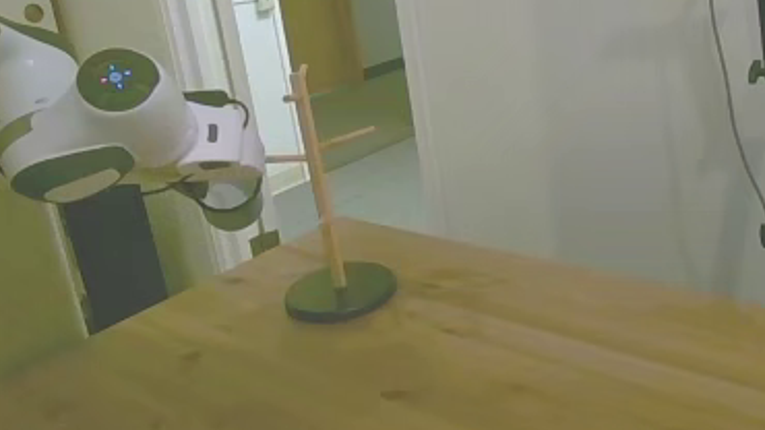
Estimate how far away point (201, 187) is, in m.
1.01
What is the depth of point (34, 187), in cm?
75.5
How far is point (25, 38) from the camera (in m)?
0.78
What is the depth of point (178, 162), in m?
0.86
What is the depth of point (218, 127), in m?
0.89
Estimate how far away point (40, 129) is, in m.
0.75
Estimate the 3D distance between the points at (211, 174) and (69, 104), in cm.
23.0
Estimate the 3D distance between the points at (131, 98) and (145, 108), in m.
0.02
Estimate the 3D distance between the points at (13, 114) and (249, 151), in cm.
24.3
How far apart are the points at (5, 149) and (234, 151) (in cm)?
22.1
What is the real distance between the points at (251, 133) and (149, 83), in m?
0.19
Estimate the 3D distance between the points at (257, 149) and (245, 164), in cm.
3.1
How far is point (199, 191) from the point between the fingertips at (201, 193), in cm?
4.6
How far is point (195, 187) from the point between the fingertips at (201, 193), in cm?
6.2
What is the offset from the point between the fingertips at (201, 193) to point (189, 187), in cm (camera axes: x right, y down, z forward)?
0.4, -1.3, -6.1
